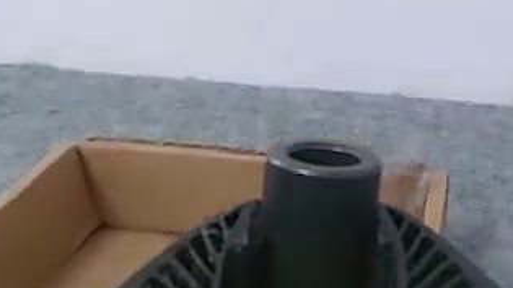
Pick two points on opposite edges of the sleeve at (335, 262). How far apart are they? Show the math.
Real span ≈ 2.0 cm
Edges: (256, 262), (378, 262)
Span in the image = 378 - 256 = 122 px
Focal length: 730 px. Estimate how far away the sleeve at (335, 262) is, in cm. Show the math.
Depth = focal length · real span / span in the image = 730 · 2.0 / 122 = 12.0 cm
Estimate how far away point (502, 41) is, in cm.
45.0
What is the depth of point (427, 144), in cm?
41.6
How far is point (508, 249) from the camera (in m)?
0.333
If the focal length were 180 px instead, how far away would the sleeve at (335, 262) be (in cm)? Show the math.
Depth = focal length · real span / span in the image = 180 · 2.0 / 122 = 3.0 cm
